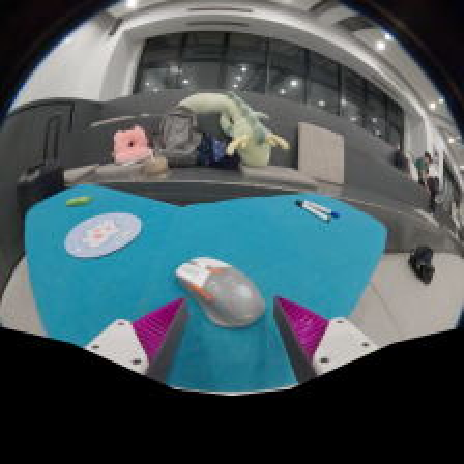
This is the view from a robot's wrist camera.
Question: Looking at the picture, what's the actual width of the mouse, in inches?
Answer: about 2.4 inches

